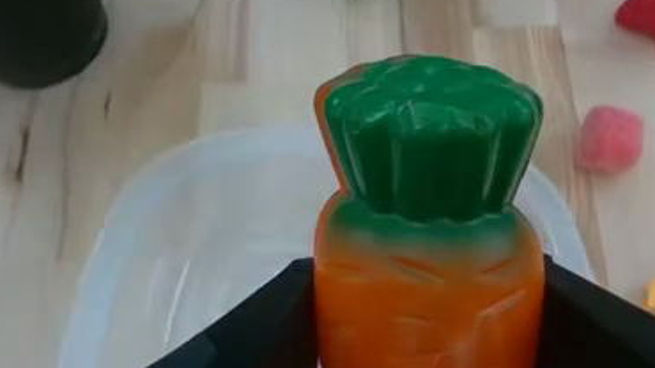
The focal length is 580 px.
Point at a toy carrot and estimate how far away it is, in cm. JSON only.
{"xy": [429, 276], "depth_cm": 8.1}
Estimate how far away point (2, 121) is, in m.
0.270
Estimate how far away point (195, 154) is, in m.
0.203
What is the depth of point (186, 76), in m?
0.277
